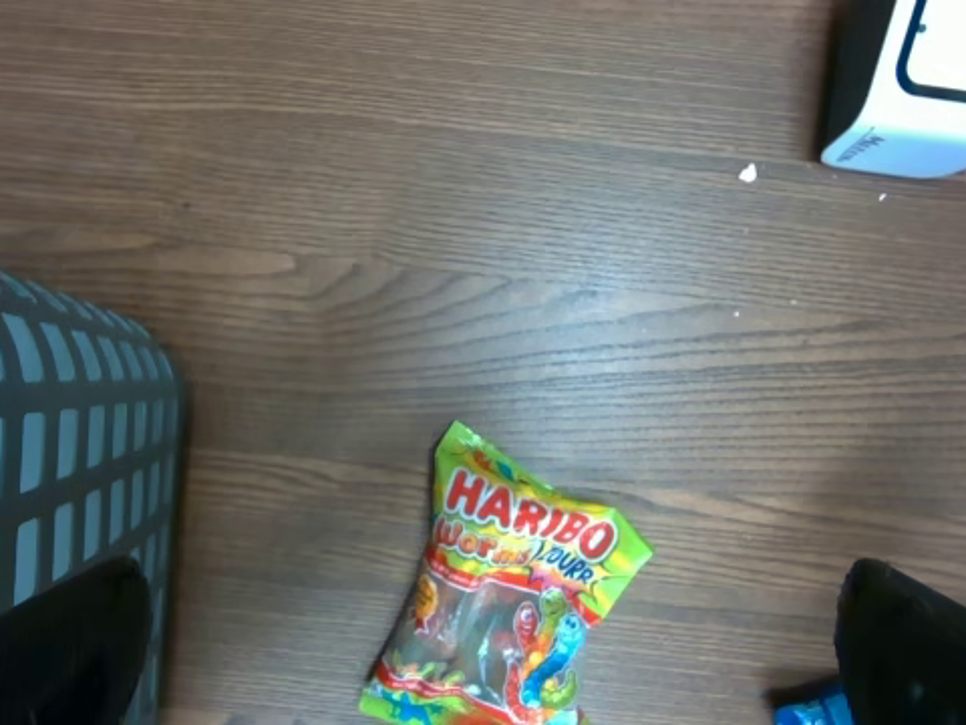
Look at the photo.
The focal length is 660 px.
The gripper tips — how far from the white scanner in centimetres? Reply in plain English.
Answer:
The Euclidean distance from the gripper fingertips to the white scanner is 40.1 centimeters.
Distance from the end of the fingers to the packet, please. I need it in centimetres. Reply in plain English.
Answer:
Measured at the fingertips, my distance to the packet is 29.0 centimeters.
